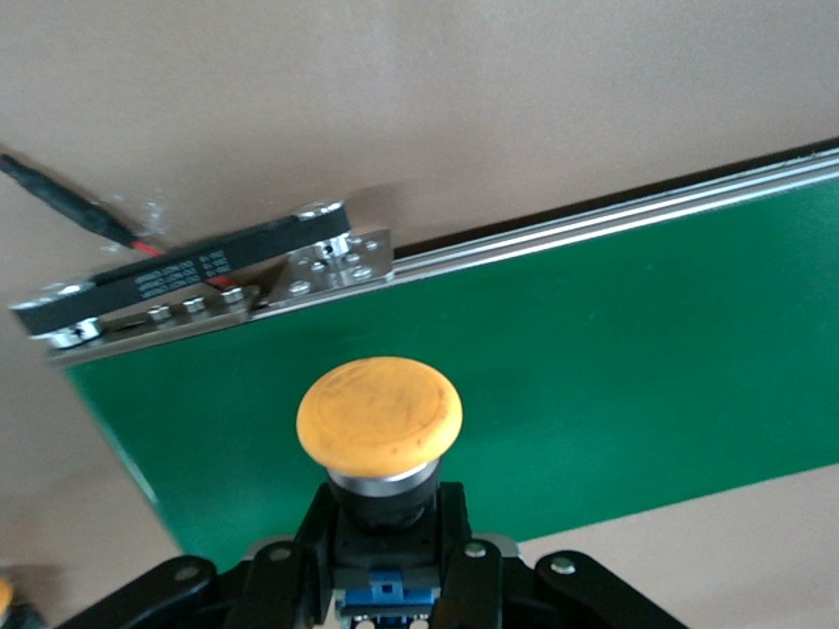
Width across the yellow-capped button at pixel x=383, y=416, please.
about 3.8 cm
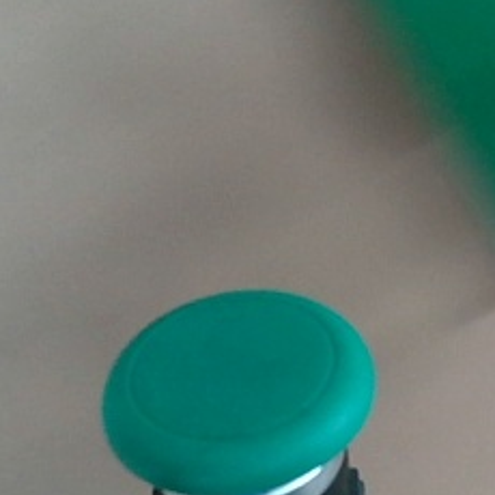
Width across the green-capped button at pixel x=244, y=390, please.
about 3.7 cm
